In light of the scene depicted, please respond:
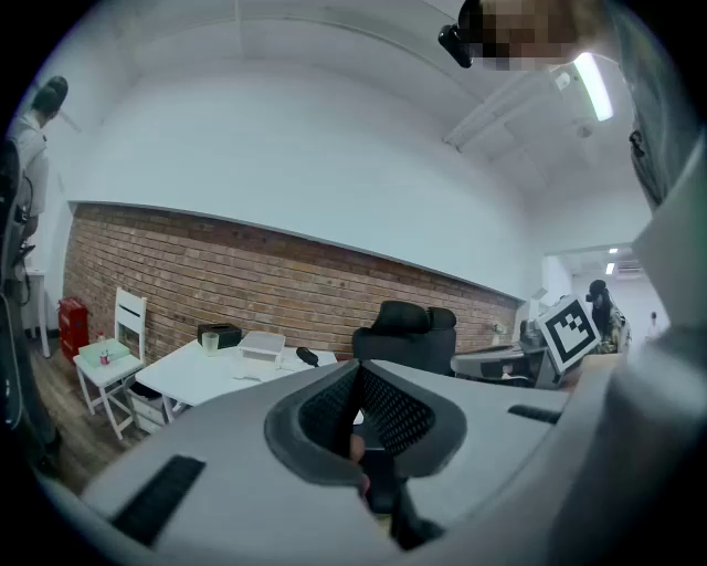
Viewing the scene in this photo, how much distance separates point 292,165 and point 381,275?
90.5cm

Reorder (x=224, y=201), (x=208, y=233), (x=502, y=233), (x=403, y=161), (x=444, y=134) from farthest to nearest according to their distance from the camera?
1. (x=502, y=233)
2. (x=444, y=134)
3. (x=403, y=161)
4. (x=208, y=233)
5. (x=224, y=201)

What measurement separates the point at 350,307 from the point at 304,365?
454 millimetres

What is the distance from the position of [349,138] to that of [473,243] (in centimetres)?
130.4

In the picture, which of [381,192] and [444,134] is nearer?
[381,192]

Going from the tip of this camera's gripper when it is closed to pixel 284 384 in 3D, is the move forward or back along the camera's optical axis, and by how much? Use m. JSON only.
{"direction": "back", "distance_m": 0.036}

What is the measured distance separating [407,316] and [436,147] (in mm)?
1529

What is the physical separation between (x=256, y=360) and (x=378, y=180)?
1230mm

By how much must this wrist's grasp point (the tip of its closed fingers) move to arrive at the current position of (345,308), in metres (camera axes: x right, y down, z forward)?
(-0.080, 0.131, 0.947)

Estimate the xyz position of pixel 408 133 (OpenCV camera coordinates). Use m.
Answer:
(0.439, -1.251, 1.107)

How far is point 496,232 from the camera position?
1.43m

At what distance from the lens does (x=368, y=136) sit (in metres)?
0.99

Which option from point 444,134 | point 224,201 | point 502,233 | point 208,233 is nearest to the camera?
point 224,201

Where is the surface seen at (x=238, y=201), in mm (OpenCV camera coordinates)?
(-637, -424, 738)

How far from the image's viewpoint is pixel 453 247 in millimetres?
1191

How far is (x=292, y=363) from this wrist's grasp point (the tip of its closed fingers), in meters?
0.81

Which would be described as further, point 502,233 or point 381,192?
point 502,233

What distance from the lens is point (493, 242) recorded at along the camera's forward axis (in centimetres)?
139.5

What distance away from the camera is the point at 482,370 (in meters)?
0.15

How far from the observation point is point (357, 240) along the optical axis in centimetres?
94.3

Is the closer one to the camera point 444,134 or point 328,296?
point 328,296

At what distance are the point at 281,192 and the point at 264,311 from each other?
684mm

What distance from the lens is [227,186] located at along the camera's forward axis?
714 mm

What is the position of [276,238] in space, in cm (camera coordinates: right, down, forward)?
(-48.1, -25.5, 93.5)

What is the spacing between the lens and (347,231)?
36.45 inches

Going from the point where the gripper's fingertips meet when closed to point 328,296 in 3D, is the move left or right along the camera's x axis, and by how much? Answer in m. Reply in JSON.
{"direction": "left", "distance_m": 0.181}

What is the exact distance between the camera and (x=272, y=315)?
918mm
